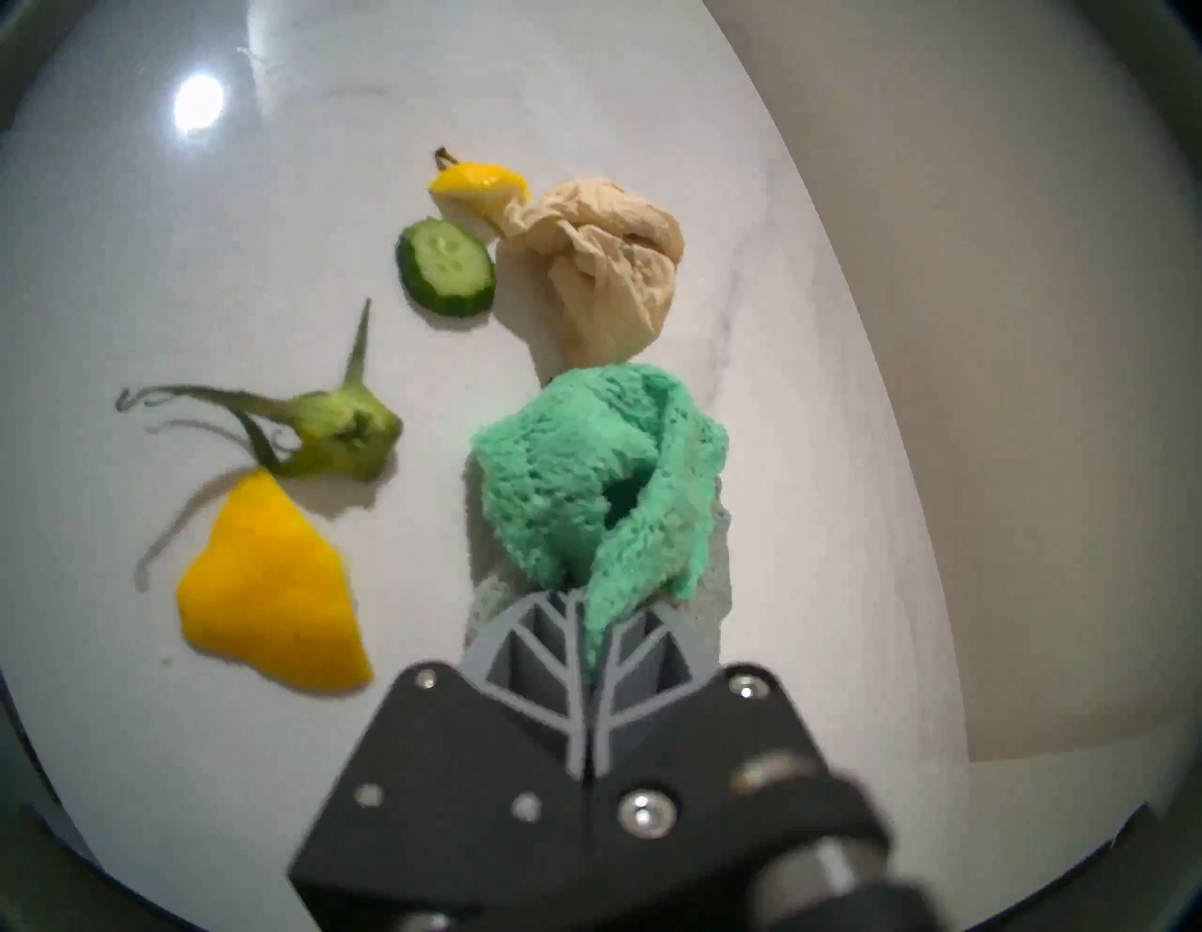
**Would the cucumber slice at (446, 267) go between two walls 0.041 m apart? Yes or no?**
yes

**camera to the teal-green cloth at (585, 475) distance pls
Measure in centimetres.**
about 10.0 cm

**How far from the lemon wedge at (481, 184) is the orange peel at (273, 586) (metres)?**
about 0.117 m

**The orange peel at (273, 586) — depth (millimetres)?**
about 69 mm

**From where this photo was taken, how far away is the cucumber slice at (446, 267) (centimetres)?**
about 11.3 cm

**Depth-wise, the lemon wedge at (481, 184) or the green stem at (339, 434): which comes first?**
the green stem

